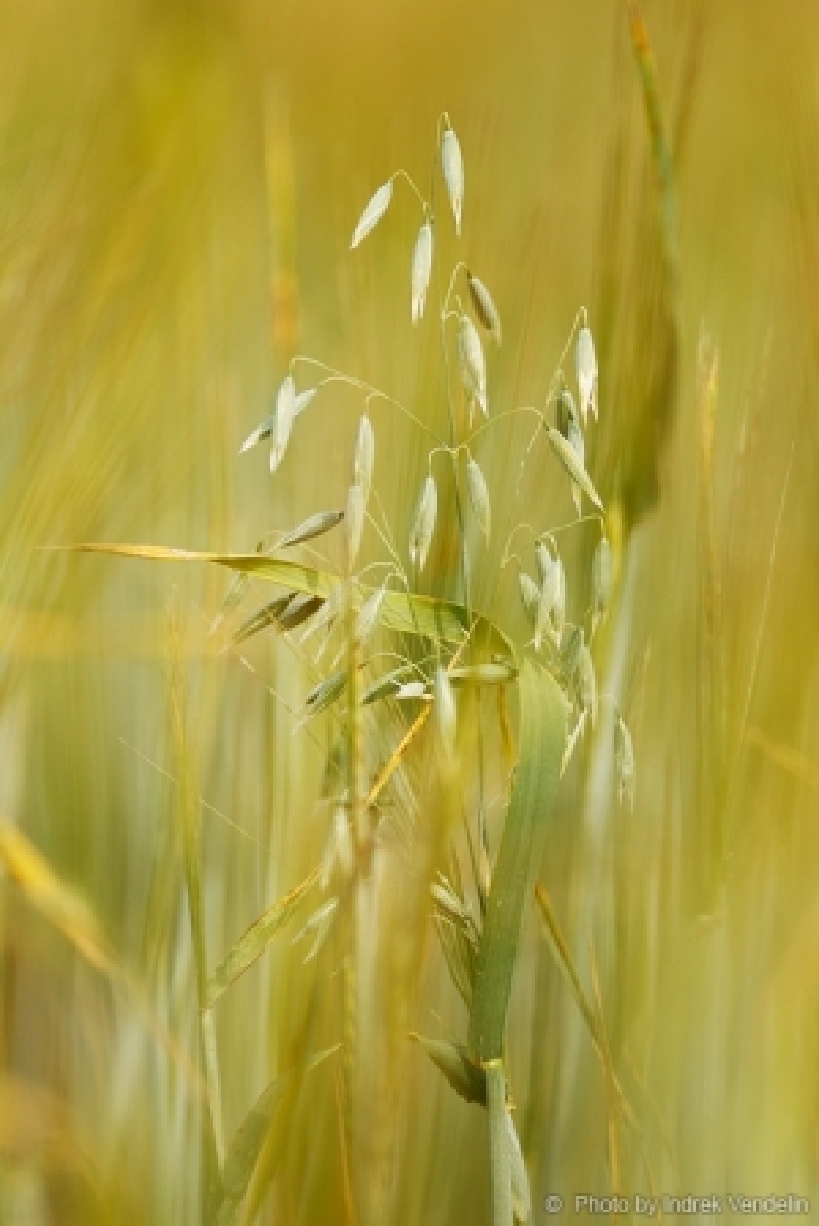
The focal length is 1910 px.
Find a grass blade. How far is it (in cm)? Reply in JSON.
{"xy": [323, 582], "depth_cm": 37.8}
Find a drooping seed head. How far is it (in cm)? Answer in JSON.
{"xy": [473, 364], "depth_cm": 39.0}
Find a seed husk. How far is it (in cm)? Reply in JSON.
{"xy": [454, 173], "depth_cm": 40.3}
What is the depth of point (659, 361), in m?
0.429
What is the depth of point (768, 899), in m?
0.425
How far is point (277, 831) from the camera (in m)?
0.436
